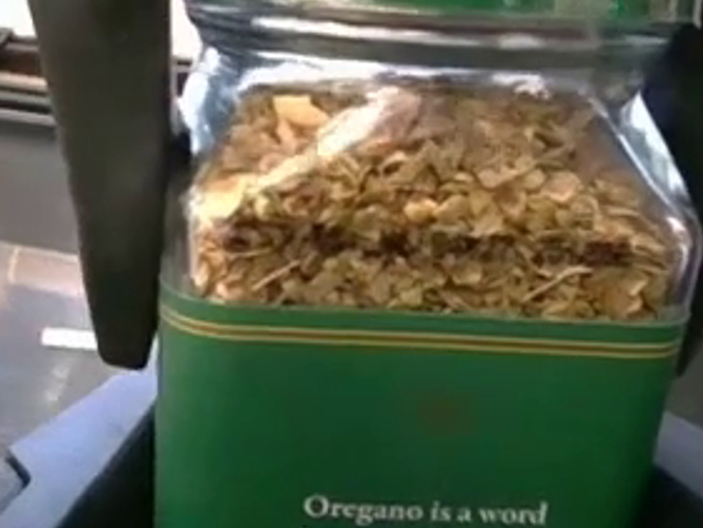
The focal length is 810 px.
Give the depth of point [386, 261] relative to the camera. In centimeters, please. A rough figure will do. Spell it out.

seven centimetres

Under 30 centimetres from the camera, point [51, 228]?

no

which is nearer, point [283, 266] or point [8, 38]

point [283, 266]

how far point [516, 211] from point [51, 228]
In centimeters, please. A rough figure will do. Spell it out.

forty-one centimetres

Depth reading at point [516, 211], in centimeters? A rough figure will do. Spell it out.

seven centimetres

Quick one: depth of point [203, 226], in centimeters? A rough figure will do. Spell it out.

seven centimetres

